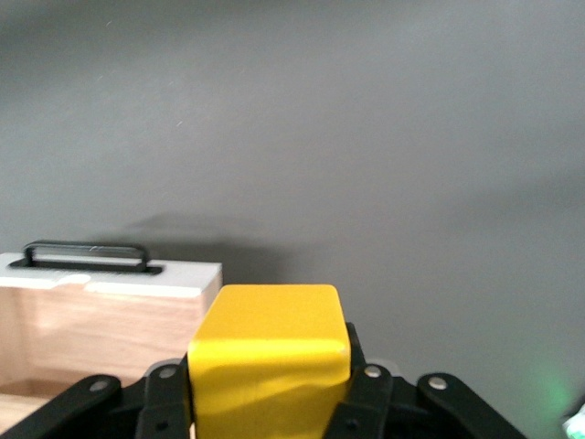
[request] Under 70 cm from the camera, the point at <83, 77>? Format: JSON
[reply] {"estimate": true}
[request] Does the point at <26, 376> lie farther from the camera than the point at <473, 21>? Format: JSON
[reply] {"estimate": true}
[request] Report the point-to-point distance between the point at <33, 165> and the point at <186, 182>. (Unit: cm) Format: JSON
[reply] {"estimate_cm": 25.0}
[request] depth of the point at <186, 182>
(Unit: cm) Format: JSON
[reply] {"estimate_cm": 54.1}
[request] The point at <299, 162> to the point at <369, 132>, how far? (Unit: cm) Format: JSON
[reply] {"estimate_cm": 10.8}
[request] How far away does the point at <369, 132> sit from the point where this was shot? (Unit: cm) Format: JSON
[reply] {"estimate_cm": 49.7}
